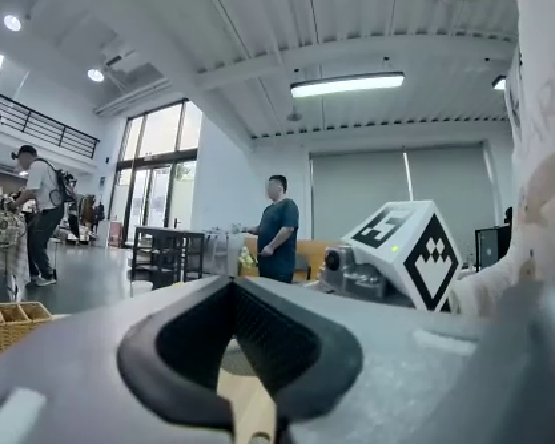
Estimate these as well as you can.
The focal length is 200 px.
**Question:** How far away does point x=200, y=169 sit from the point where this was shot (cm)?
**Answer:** approximately 392 cm

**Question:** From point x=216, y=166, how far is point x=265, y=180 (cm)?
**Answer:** approximately 110 cm

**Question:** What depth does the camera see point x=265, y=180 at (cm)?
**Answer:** approximately 369 cm

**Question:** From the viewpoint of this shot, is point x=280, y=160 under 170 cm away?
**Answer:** no

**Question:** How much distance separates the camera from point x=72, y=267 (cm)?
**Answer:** approximately 206 cm

